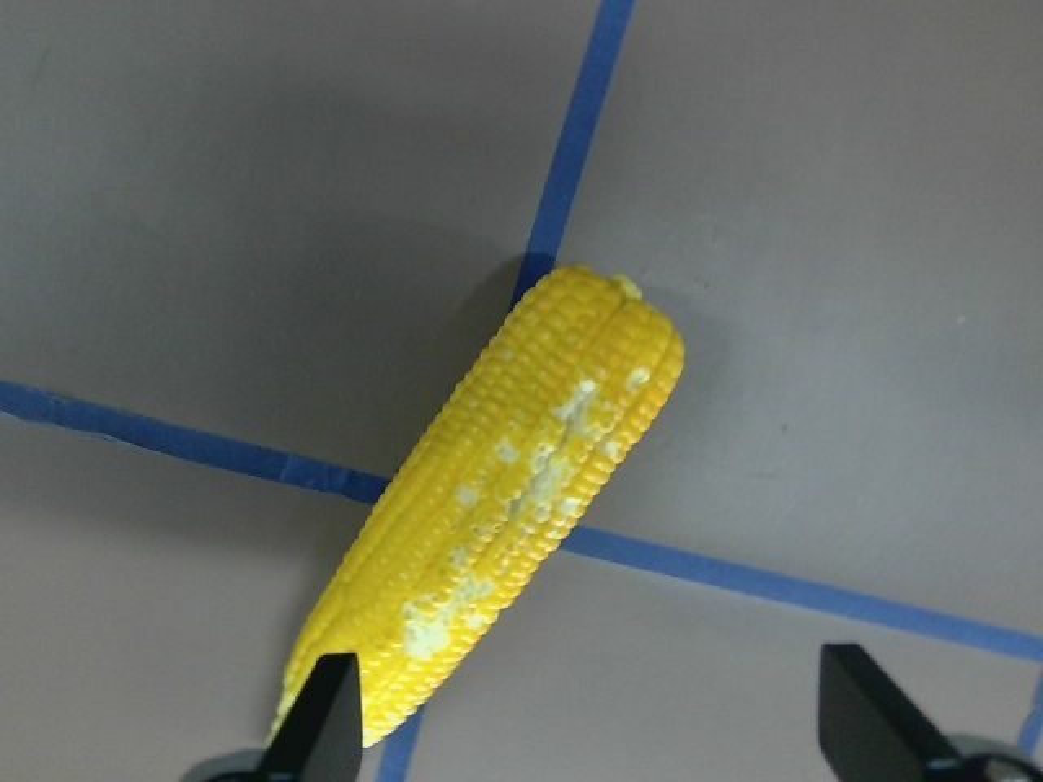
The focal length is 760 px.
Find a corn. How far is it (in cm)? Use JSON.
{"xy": [506, 523], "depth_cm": 20.4}
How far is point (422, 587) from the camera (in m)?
0.205
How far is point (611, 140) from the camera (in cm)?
24.1
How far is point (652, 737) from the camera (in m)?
0.272
